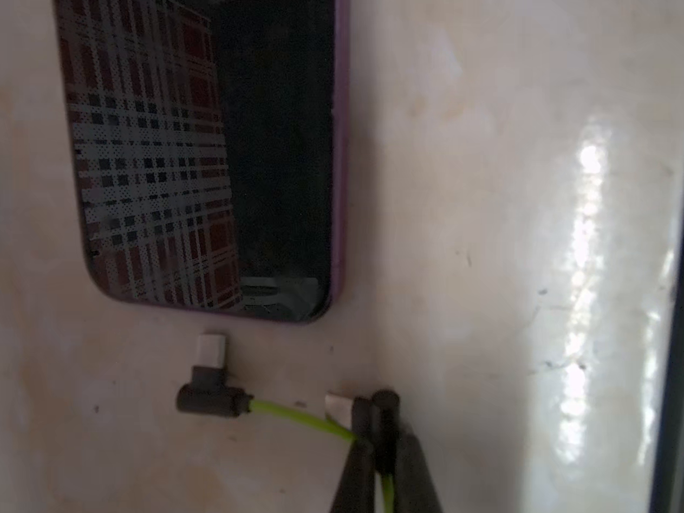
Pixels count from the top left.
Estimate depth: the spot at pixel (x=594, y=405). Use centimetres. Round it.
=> About 8 centimetres.
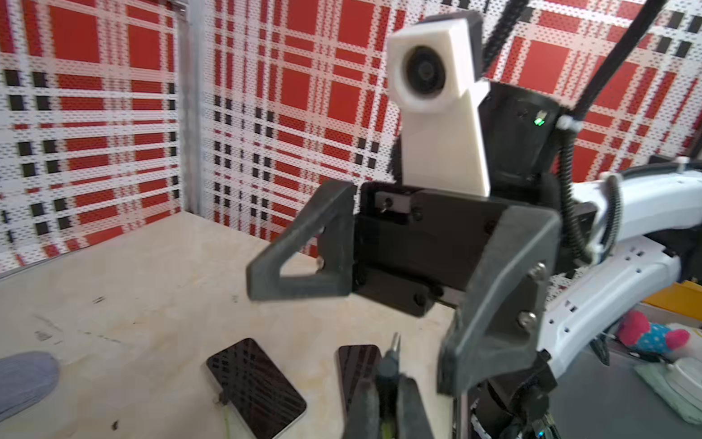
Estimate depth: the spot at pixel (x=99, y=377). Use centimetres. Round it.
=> About 41 centimetres.
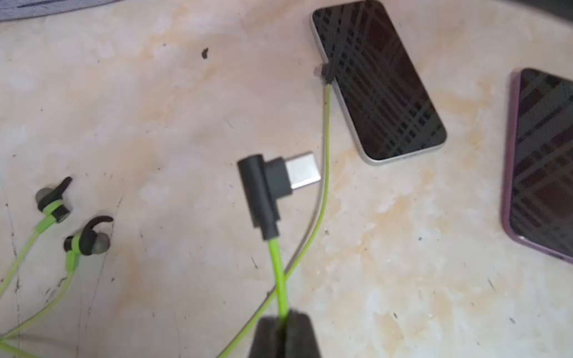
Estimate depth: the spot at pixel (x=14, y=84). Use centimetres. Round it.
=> About 29 centimetres.
